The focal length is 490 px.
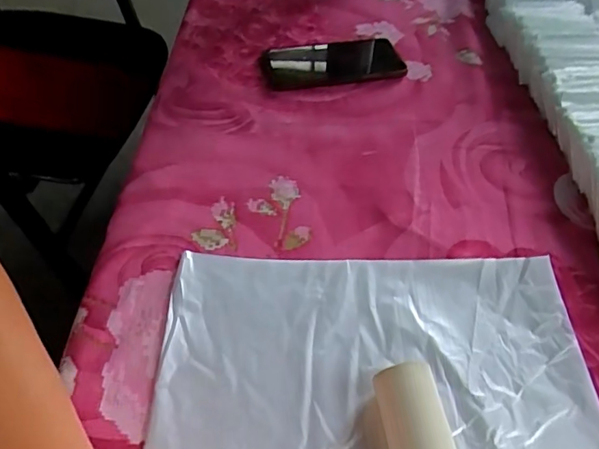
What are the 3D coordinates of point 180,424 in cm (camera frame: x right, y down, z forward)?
(-7.8, 13.1, 31.9)

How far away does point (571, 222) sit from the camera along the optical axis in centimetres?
43.5

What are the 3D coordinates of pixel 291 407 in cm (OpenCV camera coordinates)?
(-0.5, 12.4, 32.8)

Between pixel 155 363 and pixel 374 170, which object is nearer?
pixel 155 363

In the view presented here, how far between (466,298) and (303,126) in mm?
237

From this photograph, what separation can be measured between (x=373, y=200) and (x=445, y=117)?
0.144 m

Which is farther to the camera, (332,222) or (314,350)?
(332,222)

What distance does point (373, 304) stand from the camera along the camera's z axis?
1.247 ft

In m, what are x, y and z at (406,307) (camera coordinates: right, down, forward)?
(0.084, 0.065, 0.378)

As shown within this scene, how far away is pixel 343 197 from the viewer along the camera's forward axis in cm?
45.2

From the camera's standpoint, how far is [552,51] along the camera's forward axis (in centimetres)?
52.4

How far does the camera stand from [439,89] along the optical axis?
21.61 inches

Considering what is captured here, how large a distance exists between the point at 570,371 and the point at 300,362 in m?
0.193

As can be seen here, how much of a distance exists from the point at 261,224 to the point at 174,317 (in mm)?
114

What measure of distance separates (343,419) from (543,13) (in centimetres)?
49.7

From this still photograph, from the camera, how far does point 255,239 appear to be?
0.418 m

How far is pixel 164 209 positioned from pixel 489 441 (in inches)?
12.38

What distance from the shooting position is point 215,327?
36.6 cm

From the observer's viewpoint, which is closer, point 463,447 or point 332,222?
point 463,447

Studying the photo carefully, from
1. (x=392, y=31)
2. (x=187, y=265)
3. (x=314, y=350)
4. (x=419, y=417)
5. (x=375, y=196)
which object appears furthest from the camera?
(x=392, y=31)

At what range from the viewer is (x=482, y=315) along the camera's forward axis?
37.8 centimetres

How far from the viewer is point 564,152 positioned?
19.05 inches

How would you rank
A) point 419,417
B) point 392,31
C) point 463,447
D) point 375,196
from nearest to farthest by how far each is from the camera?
point 419,417 → point 463,447 → point 375,196 → point 392,31
